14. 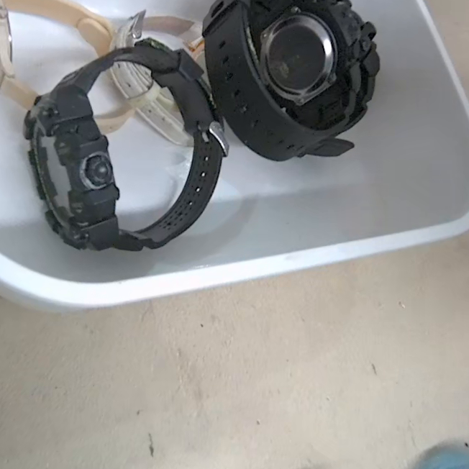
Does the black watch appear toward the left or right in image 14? left
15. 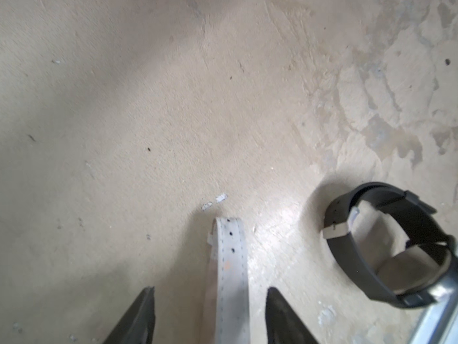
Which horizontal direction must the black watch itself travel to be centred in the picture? left
